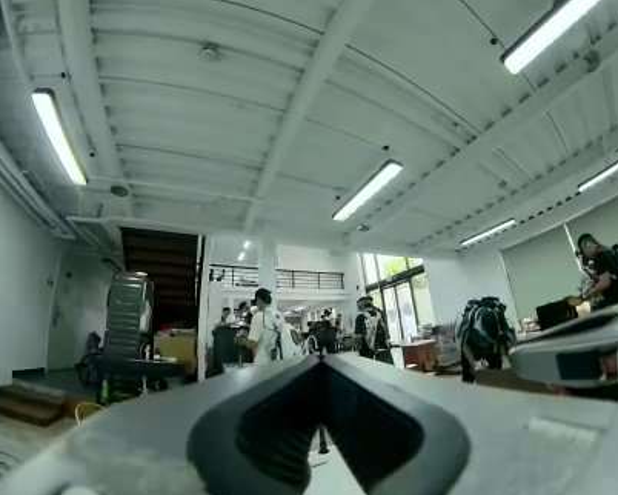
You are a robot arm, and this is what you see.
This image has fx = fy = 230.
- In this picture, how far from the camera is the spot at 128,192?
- around 77.8 inches
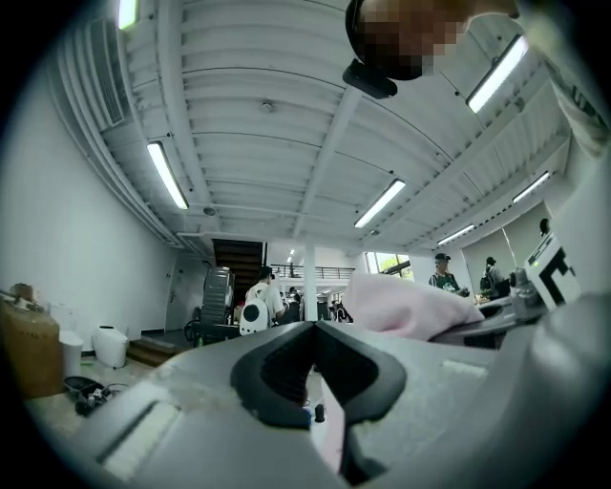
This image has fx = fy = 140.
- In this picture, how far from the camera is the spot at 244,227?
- around 112.6 inches
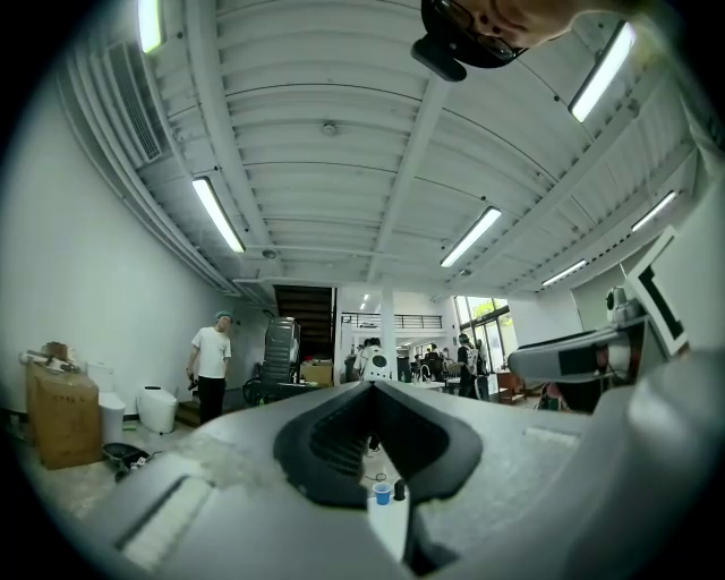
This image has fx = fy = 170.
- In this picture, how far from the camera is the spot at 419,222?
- around 81.4 inches
